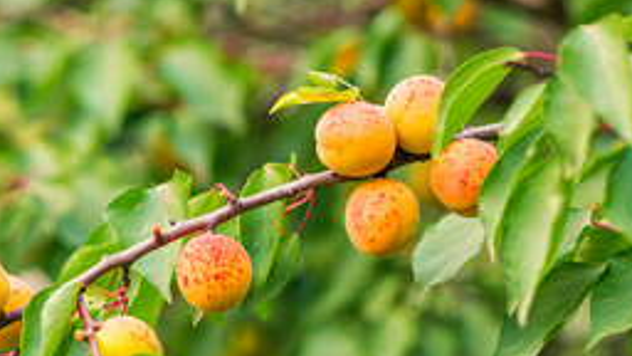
Operator: How wide should I open the fingers to get around the red-blushed apricot near (356,139) (centimetres)? Leave out the unit.
Robot: 4.0
Operator: Tell me the distance from the camera to the red-blushed apricot near (356,139). Use centimetres. Leave out the unit.
Robot: 98.3
